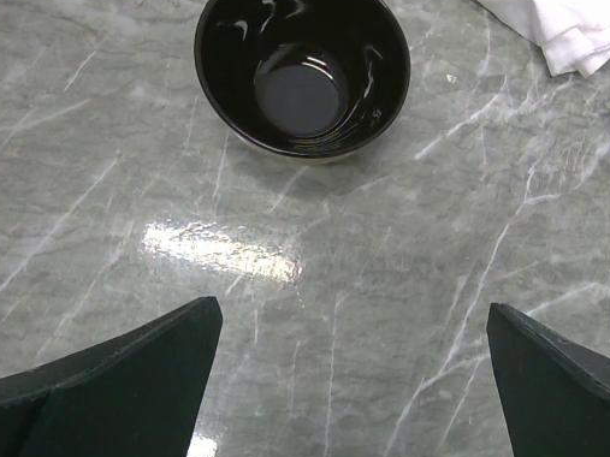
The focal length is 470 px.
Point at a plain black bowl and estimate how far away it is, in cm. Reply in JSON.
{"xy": [302, 54], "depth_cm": 29.4}
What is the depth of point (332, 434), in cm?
28.2
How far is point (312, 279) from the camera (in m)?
0.29
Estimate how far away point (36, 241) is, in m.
0.26
